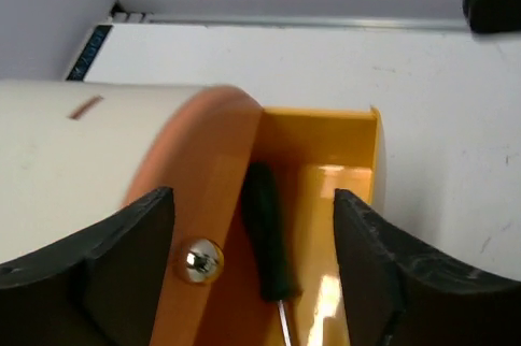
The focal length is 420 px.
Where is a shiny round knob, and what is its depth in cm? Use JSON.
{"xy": [200, 258], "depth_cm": 19.0}
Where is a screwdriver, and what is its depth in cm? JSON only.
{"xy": [262, 219], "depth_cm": 28.5}
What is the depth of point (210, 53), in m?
0.550
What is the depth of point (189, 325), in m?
0.208
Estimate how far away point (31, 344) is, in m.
0.061
